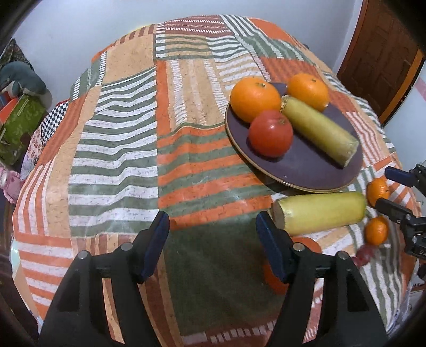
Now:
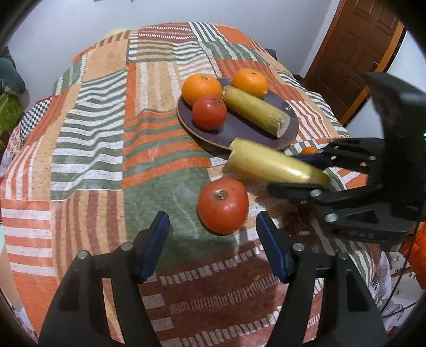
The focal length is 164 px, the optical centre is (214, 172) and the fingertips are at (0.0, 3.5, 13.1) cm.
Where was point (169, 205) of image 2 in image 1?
[223, 259]
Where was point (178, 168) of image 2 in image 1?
[234, 214]
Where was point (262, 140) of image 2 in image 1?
[327, 170]
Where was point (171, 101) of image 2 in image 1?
[215, 110]
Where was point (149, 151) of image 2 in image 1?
[195, 187]
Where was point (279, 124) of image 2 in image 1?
[350, 153]
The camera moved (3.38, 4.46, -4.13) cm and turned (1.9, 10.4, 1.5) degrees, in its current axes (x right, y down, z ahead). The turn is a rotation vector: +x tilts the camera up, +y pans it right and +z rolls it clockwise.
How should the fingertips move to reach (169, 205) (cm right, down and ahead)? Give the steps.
In image 1: (223, 259)
Lens distortion: too large to triangulate
Depth: about 16.3 cm
Right of the camera: about -4.7 cm
Down from the camera: about 3.5 cm
From the fingertips = (right, down, depth) - fingertips = (-4.7, 3.5, 16.3) - (0.0, 3.5, 13.1) = (-4.7, 0.0, 3.2) cm
Between the fingers? no
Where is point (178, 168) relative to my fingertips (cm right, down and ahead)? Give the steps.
In image 1: (234, 214)
Lens distortion: small
With the camera's turn undone = (234, 214) rotated by (-1.9, -10.4, -1.5) degrees = (205, 219)
Shift in y = 219 - 168 = 51 px
Pixels from centre = 219 - 172 = 47 px
Depth = (focal length * move down - pixels from centre * move ahead) / shift = (164 * 4.46 - 47 * (-4.13)) / 51 = (731.44 - (-194.11)) / 51 = 925.55 / 51 = 18.1 cm
Right of the camera = (x - centre x) * depth / focal length = (178 - 214) * 18.1 / 164 = -4.0 cm
Down from the camera = (y - centre y) * depth / focal length = (168 - 172) * 18.1 / 164 = -0.4 cm
From the fingertips = (right, down, depth) - fingertips = (-4.0, -0.4, 18.1) - (0.0, 3.5, 13.1) = (-4.0, -3.9, 5.0) cm
Between the fingers? no
